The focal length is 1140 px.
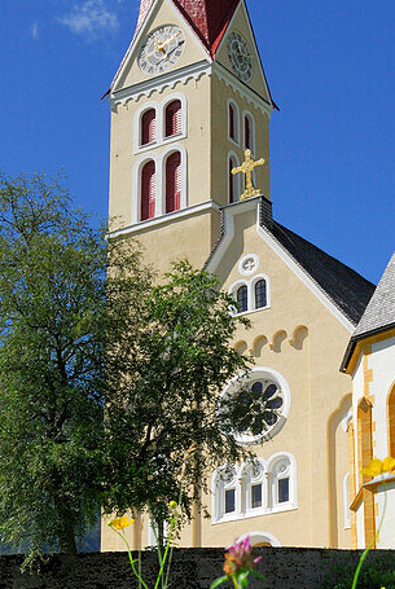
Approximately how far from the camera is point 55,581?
1784cm

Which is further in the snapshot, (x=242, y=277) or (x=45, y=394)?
(x=242, y=277)

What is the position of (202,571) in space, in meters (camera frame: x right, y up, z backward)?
(0.10, -4.34, -18.21)

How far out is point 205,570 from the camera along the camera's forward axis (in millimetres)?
18253

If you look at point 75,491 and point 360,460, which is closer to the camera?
point 75,491

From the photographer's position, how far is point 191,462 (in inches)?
1012

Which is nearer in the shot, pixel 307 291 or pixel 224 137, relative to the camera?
pixel 307 291

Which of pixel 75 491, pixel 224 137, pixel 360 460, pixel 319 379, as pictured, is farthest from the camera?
pixel 224 137

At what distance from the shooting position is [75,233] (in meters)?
25.5

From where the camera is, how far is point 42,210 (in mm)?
25520

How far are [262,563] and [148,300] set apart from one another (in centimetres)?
888

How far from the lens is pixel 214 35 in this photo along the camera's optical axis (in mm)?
47300

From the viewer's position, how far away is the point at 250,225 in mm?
39387

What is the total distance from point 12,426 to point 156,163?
23.9 metres

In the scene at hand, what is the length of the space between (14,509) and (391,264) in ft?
36.8

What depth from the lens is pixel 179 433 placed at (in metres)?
24.9

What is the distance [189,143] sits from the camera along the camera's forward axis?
44454mm

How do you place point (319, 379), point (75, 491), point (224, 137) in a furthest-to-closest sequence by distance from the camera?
point (224, 137), point (319, 379), point (75, 491)

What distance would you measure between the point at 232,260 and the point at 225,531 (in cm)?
932

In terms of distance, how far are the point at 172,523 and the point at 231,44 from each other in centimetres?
4046

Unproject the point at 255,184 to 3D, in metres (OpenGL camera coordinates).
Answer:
(2.36, 4.46, -45.75)

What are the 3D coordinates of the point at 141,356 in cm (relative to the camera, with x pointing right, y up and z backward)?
(-123, -138, -2570)

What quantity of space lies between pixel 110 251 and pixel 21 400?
515 centimetres
